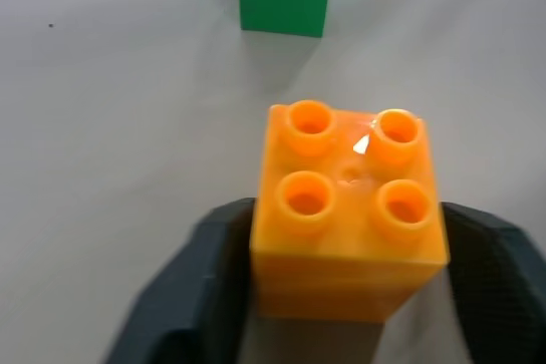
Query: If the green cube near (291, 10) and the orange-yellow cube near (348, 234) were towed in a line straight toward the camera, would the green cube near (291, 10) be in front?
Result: no
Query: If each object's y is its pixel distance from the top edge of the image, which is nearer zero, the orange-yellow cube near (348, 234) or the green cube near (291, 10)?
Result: the green cube
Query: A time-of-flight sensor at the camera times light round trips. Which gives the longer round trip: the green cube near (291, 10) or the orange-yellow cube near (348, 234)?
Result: the green cube
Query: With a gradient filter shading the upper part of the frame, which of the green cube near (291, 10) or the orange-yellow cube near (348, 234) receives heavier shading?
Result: the green cube
